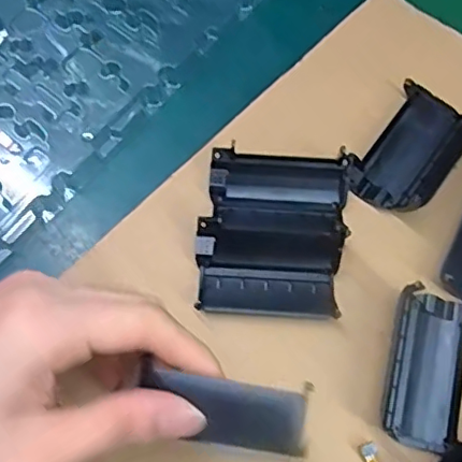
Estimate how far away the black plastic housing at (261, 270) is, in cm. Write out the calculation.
Endpoints: (195, 259), (340, 259)
True size ≈ 7.2 cm
Apparent size = 340 − 195 = 145 px
Focal length ≈ 610 px
Depth = focal length × true size / apparent size = 610 × 7.2 / 145 = 30.3 cm
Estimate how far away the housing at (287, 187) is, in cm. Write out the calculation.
Endpoints: (209, 173), (348, 189)
True size ≈ 7.2 cm
Apparent size = √((348 − 209)² + (189 − 173)²) = 140 px
Depth = focal length × true size / apparent size = 610 × 7.2 / 140 = 31.4 cm
